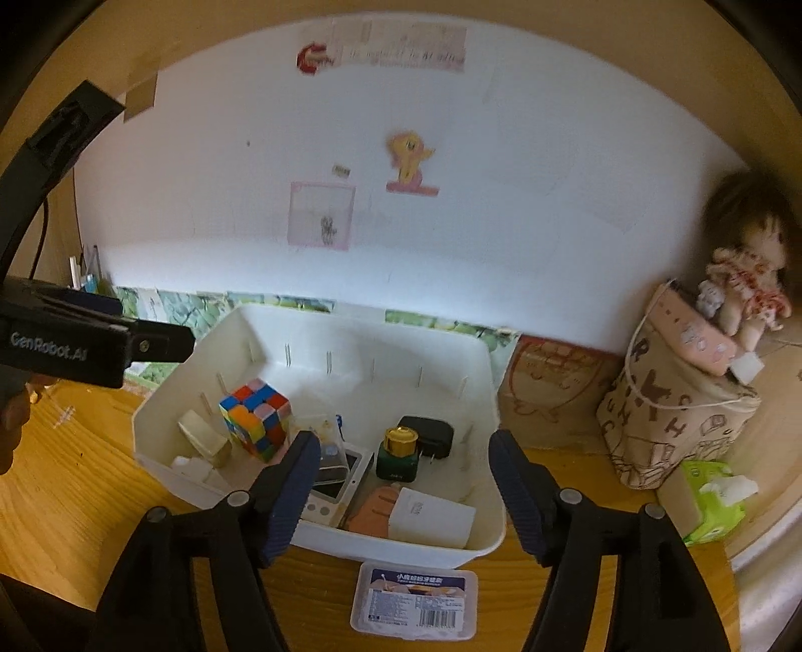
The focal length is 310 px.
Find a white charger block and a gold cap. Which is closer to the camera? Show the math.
White charger block: pixel (434, 517), depth ≈ 18.6 cm
Gold cap: pixel (400, 452), depth ≈ 26.8 cm
Comparison: 18.6 < 26.8
Closer: white charger block
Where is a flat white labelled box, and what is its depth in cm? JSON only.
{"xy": [415, 599], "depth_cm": 16.7}
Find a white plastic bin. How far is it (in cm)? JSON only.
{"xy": [166, 396], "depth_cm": 23.3}
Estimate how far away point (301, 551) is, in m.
0.212
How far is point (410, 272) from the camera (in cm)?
31.8
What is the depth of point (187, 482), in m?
0.167
